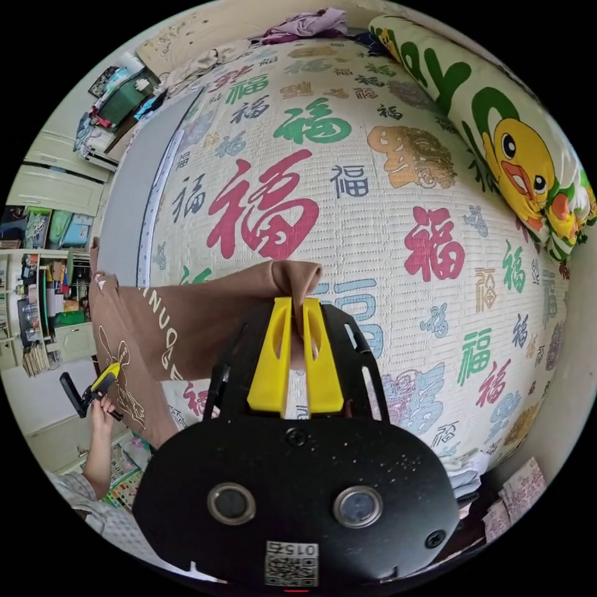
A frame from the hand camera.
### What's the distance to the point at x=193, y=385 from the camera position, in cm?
30.2 centimeters

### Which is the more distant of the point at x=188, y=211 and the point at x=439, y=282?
the point at x=188, y=211

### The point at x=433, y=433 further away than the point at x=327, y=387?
yes

